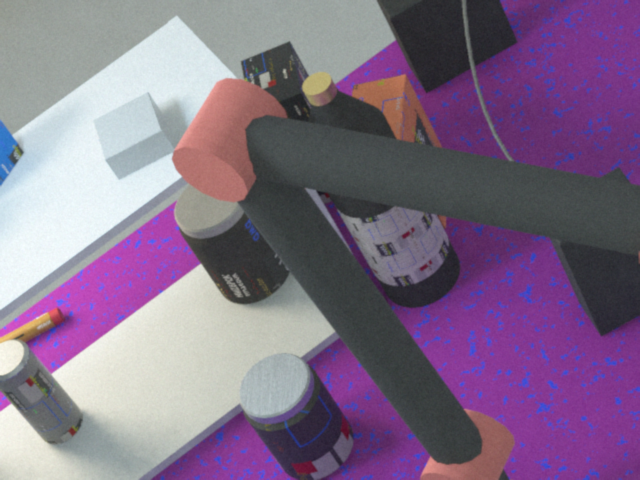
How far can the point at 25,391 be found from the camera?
197.5 cm

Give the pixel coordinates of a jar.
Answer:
(295,416)

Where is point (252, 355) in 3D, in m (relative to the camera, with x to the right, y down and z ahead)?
(-0.073, 0.126, 2.025)

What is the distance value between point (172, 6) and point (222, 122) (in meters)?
2.681

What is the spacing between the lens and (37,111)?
155.72 inches

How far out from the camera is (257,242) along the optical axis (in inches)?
79.31

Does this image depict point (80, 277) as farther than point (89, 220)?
Yes

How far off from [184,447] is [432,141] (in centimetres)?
43.2

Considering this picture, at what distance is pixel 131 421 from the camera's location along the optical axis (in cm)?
203.1

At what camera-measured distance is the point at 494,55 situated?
2192 mm

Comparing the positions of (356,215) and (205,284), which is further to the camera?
(205,284)

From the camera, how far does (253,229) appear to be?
2.004 meters

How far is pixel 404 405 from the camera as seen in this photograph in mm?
1588

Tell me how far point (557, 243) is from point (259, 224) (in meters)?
0.443

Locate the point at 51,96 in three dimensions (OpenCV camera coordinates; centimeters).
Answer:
(-57.3, -30.6, 396.9)

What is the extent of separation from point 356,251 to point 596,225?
31.90 inches

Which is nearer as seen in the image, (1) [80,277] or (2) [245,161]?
(2) [245,161]

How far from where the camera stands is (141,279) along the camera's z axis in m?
2.181
